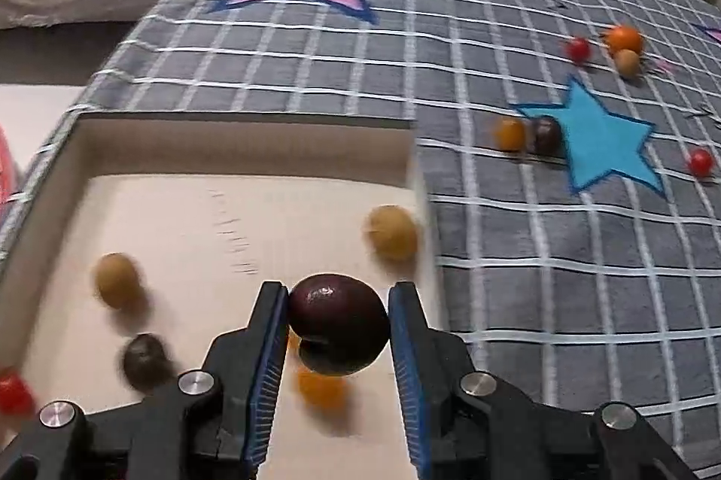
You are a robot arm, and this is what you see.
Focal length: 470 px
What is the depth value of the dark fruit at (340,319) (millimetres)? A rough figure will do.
114
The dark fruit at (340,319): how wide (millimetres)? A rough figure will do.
24
